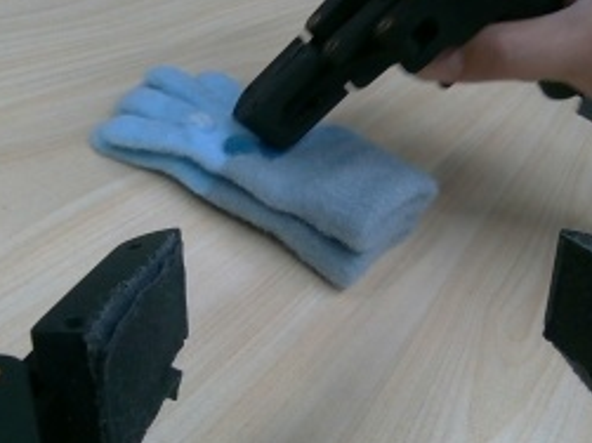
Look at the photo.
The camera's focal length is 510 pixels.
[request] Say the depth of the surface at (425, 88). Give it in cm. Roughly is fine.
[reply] 34 centimeters
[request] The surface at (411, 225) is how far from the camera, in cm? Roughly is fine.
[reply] 21 centimeters
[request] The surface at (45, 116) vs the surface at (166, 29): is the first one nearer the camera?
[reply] yes
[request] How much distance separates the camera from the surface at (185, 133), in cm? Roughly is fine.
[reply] 20 centimeters
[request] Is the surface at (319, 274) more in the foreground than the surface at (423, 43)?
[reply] no
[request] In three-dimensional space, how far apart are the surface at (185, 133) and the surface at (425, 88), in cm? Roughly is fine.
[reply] 20 centimeters
